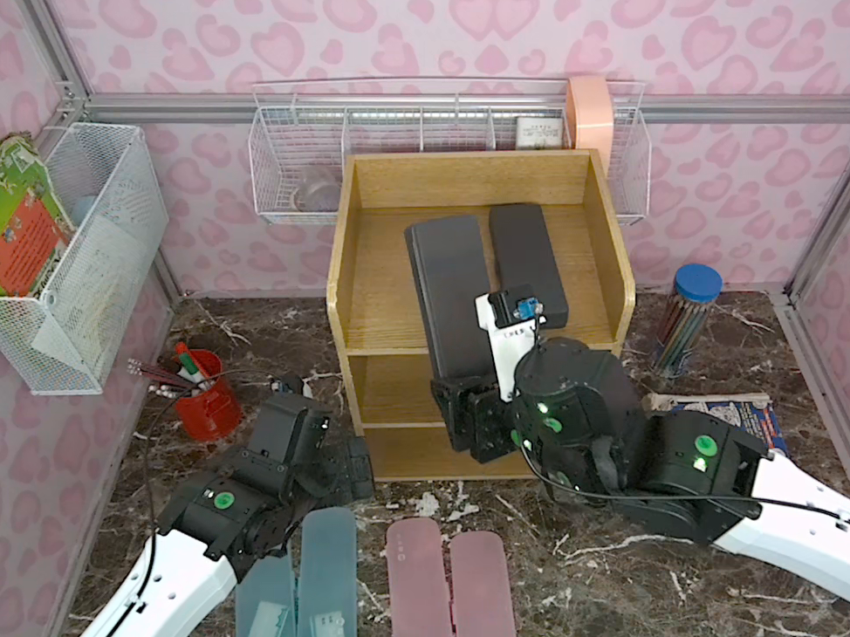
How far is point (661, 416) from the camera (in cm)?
48.5
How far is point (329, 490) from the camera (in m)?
0.696
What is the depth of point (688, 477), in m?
0.427
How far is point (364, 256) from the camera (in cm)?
83.4
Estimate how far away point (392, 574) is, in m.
0.879
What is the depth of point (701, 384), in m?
1.102
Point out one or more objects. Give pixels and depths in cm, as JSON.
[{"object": "blue pencil case", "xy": [328, 537], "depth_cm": 91.4}, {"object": "blue-lid pencil tube", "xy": [698, 286], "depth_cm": 96.4}]
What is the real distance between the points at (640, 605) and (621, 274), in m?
0.460
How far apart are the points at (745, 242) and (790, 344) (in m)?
0.201
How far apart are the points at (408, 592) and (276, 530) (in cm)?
37.7
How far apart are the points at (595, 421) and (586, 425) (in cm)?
0.8
